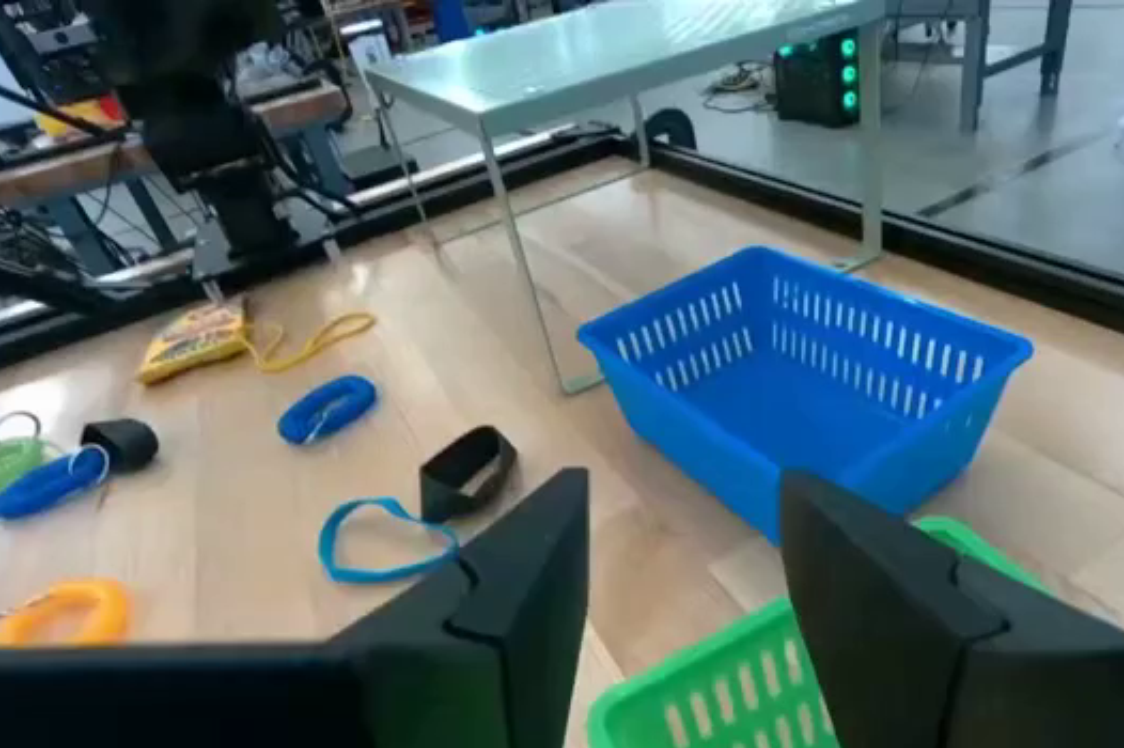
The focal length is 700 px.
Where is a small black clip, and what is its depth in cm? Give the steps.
Location: (481, 447)
Edge pixels: (422, 506), (509, 444)
Apparent size = sqrt((509 - 422)^2 + (506 - 444)^2) = 107 px
Physical size: about 4.7 cm
Depth = focal length * physical size / apparent size = 700 * 4.7 / 107 = 30.7 cm
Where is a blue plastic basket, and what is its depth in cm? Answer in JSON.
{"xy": [781, 366], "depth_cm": 35.9}
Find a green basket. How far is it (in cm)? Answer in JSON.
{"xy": [723, 708], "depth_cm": 17.8}
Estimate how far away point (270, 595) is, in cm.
29.8
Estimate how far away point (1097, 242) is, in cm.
207.8
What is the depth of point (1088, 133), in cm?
275.8
